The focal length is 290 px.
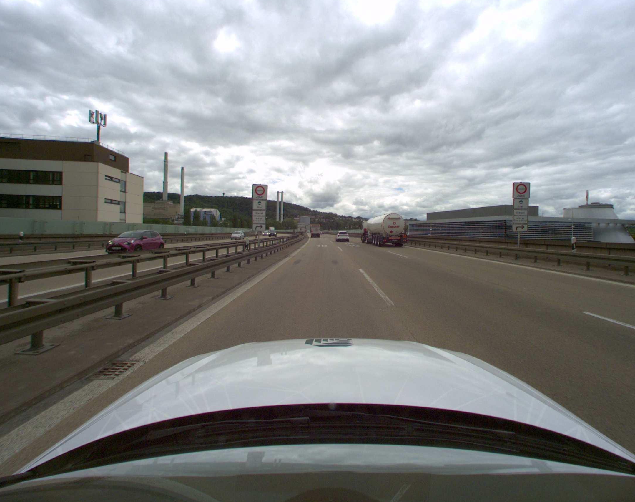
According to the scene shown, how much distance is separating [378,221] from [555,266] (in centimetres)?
1927

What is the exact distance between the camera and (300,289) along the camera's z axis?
7885 millimetres

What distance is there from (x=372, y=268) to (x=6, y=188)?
64614 mm

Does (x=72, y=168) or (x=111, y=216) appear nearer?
(x=72, y=168)

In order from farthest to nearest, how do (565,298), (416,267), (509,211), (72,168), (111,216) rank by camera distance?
(111,216) → (72,168) → (509,211) → (416,267) → (565,298)

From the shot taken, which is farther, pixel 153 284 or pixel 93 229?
pixel 93 229

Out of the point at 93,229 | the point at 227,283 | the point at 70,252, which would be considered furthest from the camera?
the point at 93,229

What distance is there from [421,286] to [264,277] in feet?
16.7

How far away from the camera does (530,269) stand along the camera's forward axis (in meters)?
11.2

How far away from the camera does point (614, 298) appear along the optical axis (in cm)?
639

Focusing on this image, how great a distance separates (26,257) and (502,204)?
26.1 metres

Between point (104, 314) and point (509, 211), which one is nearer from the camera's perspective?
point (104, 314)

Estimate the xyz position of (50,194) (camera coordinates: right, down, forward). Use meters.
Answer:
(-44.16, -9.31, 47.93)

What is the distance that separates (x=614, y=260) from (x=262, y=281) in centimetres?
1156

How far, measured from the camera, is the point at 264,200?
636 inches

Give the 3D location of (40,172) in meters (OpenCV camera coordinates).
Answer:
(-46.08, -12.96, 47.95)

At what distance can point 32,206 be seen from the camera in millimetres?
48386

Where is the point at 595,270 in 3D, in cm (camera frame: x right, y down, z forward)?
(1030, 69, 1036)

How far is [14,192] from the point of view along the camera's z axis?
47478mm

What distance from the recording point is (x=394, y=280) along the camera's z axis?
9055 millimetres

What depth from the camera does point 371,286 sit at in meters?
8.11

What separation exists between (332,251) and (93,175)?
48027 mm

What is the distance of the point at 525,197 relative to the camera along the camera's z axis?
14719 millimetres
